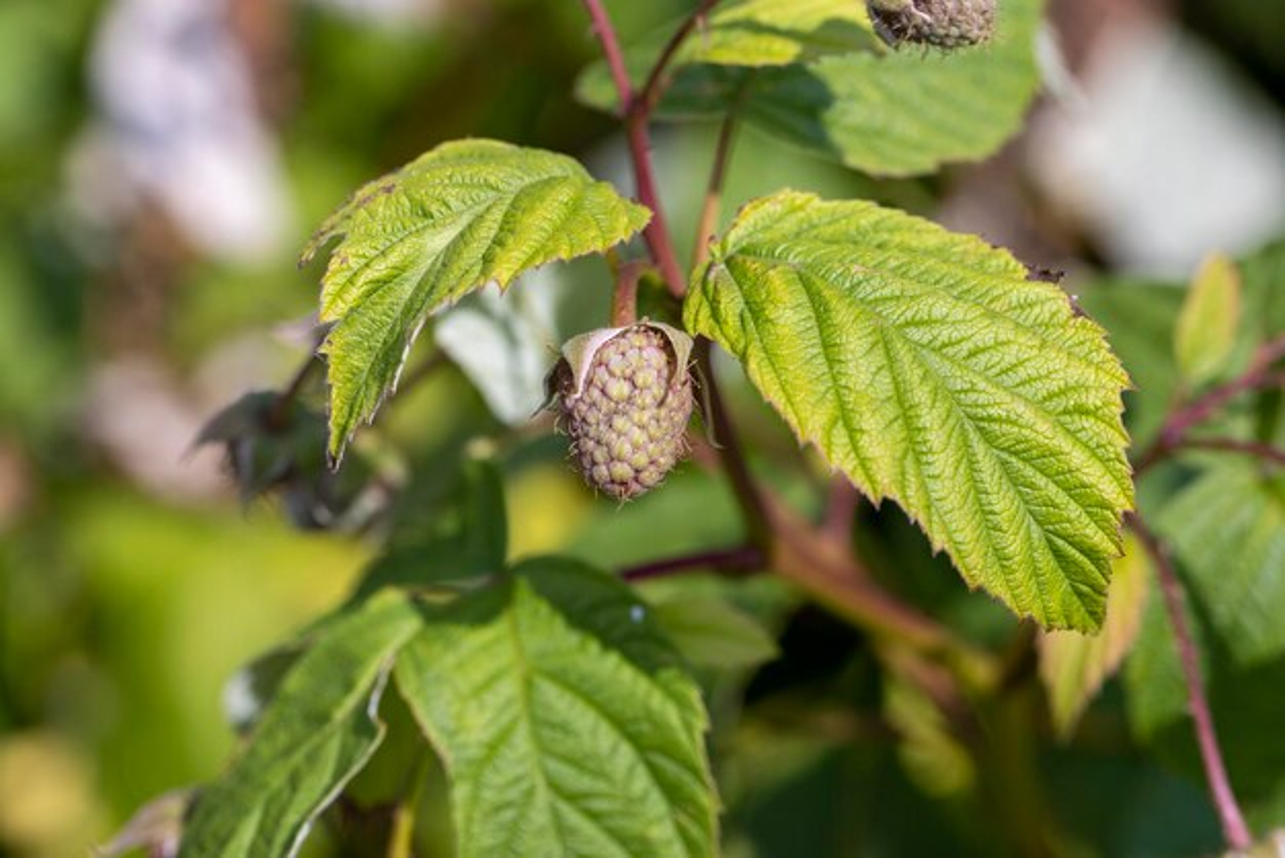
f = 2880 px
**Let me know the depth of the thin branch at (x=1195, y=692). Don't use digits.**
thirty-six centimetres

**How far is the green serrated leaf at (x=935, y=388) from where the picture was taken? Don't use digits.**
thirty-one centimetres

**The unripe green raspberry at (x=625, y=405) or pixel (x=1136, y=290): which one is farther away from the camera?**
pixel (x=1136, y=290)

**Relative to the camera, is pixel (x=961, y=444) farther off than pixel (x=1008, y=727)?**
no

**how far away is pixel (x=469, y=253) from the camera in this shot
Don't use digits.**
thirty-one centimetres

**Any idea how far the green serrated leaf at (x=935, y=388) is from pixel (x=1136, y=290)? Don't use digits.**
sixteen centimetres

